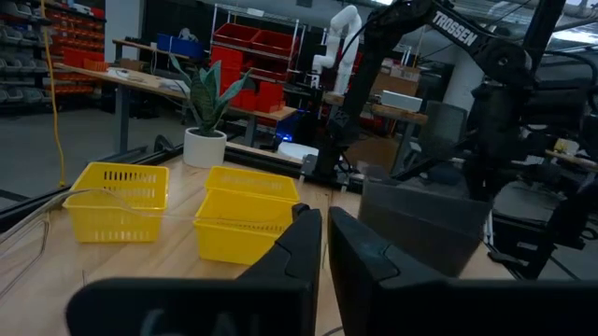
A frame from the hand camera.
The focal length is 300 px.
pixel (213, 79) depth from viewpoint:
69.1cm
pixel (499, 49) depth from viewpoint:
47.9cm
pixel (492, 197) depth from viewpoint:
48.2cm
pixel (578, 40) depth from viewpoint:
371.6cm
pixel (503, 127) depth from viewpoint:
47.0cm
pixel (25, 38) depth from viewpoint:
306.4cm
